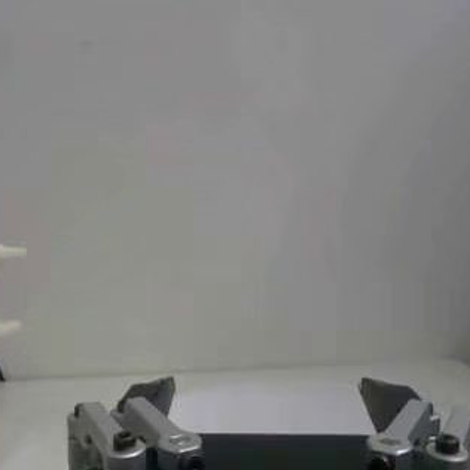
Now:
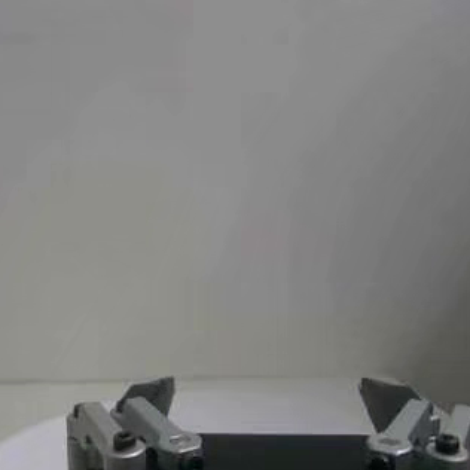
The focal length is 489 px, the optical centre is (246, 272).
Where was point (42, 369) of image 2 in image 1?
[117, 364]
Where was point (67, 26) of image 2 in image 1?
[123, 32]
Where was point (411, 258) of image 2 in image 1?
out of view
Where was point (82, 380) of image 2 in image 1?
[155, 373]
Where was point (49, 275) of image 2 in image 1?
[119, 275]
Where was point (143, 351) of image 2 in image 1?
[211, 344]
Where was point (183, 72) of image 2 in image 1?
[237, 67]
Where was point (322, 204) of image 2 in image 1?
[382, 190]
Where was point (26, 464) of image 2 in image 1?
hidden
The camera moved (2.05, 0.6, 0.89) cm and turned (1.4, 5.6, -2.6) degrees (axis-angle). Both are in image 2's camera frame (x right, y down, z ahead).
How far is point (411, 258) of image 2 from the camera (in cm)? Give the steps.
Match in image 1: out of view, so can't triangulate
Depth by eye ≈ 74.4 cm
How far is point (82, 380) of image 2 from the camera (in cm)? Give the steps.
Match in image 1: (155, 373)
Lens distortion: small
With the camera's turn undone = (155, 373) rotated by (-1.4, -5.6, 2.6) degrees = (99, 383)
Disparity in x = 99 - 82 = 17 px
Pixels from centre = 99 - 246 = -147 px
Depth = (focal length × move right - pixels from centre × move ahead) / disparity = (489 × 2.05 - (-147) × 0.89) / 17 = (1002.45 - (-130.83)) / 17 = 1133.28 / 17 = 66.7 cm
